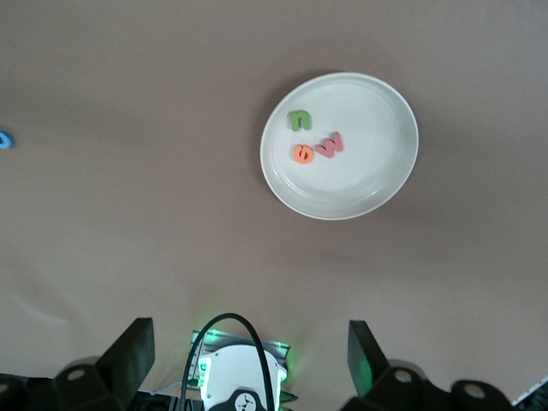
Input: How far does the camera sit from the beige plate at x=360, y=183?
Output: ~460 mm
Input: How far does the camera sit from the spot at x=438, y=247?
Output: ~524 mm
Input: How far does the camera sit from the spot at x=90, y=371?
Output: ~109 mm
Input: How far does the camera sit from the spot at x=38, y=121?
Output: ~423 mm
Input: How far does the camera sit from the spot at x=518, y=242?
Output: ~515 mm
